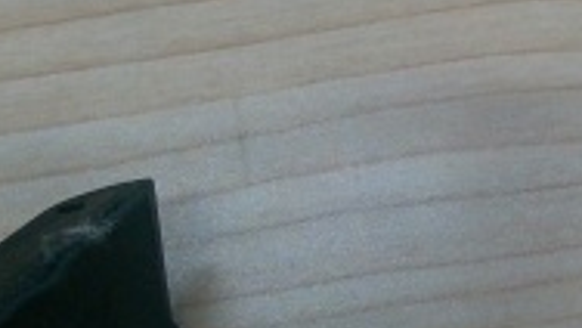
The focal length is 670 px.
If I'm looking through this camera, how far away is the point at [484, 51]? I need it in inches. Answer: 4.6
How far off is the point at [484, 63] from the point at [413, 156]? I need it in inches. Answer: 0.9
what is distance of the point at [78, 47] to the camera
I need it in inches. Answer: 5.1
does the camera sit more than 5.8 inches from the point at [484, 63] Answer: no
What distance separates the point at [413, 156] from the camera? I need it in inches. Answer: 4.3
